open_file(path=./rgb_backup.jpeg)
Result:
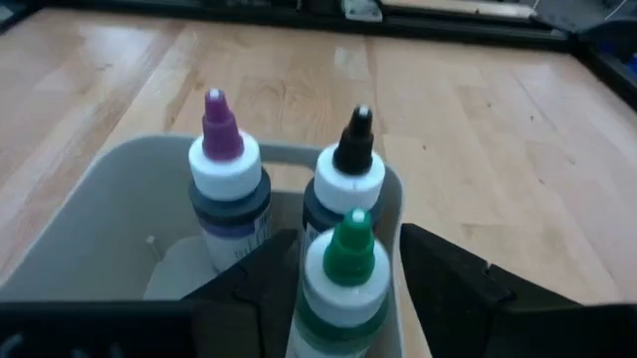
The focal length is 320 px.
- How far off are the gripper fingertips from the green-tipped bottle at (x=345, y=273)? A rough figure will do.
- 2 centimetres
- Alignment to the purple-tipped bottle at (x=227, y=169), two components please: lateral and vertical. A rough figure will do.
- left by 4 centimetres, then up by 2 centimetres
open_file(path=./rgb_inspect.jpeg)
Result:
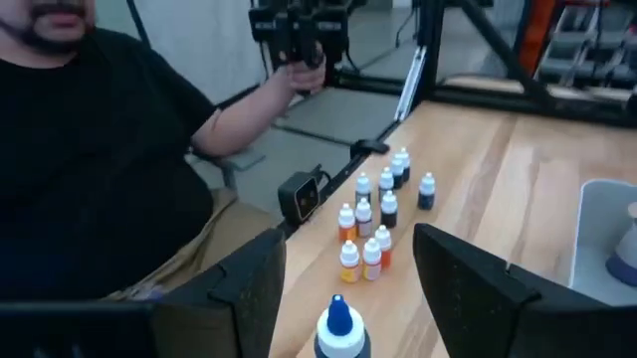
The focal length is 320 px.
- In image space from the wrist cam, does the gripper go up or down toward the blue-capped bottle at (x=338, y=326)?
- down
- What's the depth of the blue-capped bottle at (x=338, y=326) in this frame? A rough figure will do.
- 18 centimetres
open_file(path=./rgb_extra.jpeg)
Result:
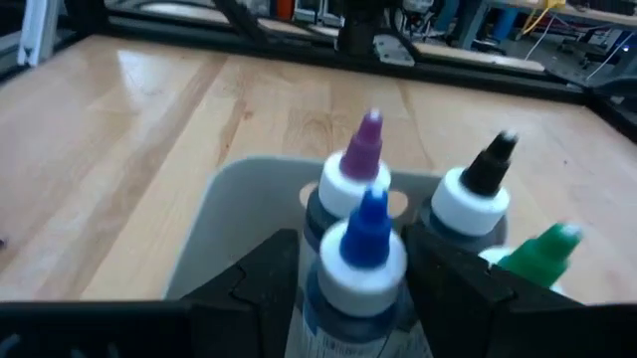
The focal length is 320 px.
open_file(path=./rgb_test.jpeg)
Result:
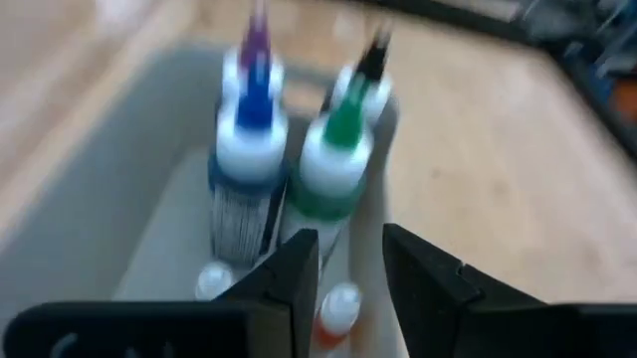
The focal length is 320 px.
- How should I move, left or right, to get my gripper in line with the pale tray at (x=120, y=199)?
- left
